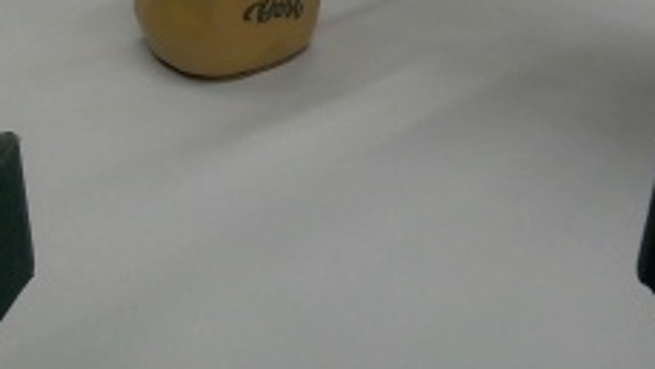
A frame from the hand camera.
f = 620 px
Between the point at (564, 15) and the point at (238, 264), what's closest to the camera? the point at (238, 264)
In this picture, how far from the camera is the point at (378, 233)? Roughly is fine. 0.21 meters
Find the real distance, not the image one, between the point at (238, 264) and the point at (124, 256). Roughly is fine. 0.04 meters
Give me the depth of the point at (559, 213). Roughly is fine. 0.23 meters
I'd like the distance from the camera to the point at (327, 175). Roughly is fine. 0.23 meters
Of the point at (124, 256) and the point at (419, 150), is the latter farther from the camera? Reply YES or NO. YES
